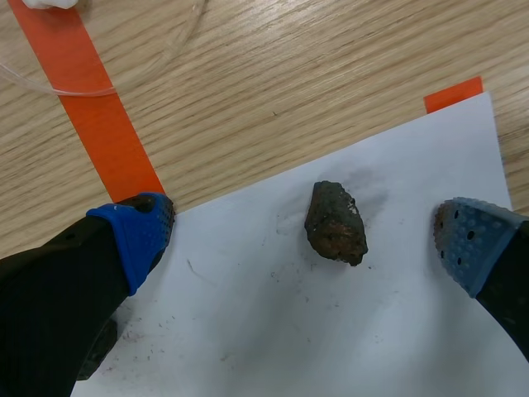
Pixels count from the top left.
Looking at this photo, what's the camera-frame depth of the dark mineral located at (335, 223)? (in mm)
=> I'd estimate 104 millimetres.
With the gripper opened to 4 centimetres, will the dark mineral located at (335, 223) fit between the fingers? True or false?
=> True
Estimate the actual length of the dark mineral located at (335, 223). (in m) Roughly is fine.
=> 0.03 metres end to end.
